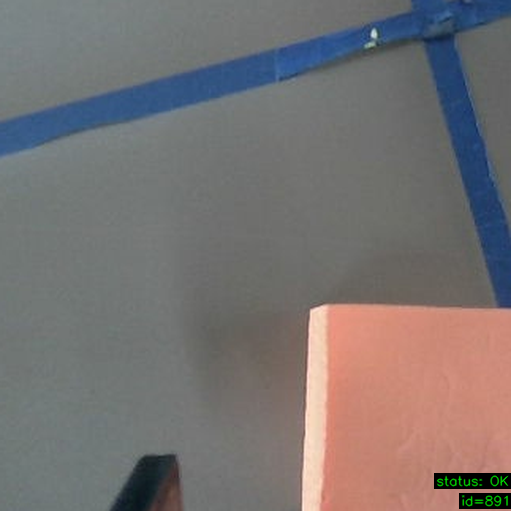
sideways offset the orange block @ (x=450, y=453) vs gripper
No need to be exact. Right: 1cm.
